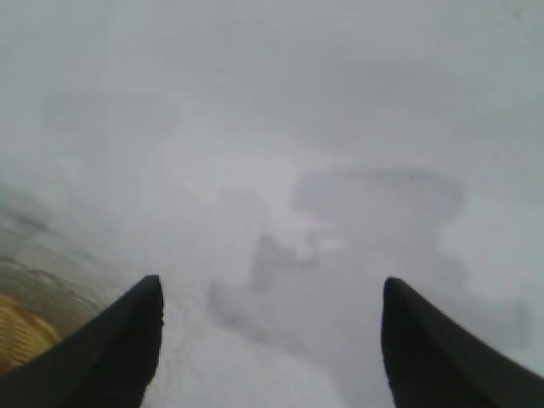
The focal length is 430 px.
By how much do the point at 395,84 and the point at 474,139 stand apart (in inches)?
2.02

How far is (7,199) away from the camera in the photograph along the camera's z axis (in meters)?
0.29

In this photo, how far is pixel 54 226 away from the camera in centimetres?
27.8

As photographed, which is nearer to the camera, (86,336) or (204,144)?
(86,336)

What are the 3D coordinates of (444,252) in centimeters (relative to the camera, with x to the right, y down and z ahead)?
(8.7, 3.0, 22.5)

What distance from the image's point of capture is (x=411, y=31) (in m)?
0.25

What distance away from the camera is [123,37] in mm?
291

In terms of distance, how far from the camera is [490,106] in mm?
231

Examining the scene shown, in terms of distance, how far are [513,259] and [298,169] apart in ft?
0.39

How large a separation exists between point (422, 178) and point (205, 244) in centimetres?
12.7

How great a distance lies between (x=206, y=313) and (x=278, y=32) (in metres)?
0.17

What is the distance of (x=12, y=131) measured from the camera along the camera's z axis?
0.971ft

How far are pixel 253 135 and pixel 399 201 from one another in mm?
91

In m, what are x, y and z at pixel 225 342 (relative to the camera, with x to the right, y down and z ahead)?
(-0.027, 0.082, 0.243)

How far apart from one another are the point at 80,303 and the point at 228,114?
14.6 cm

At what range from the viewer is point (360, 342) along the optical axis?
227mm

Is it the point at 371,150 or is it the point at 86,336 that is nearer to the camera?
the point at 86,336

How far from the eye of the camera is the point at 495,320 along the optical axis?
0.706 ft

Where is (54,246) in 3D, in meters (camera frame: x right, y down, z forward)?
(-0.138, 0.033, 0.276)

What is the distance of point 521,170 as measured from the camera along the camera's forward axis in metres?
0.22
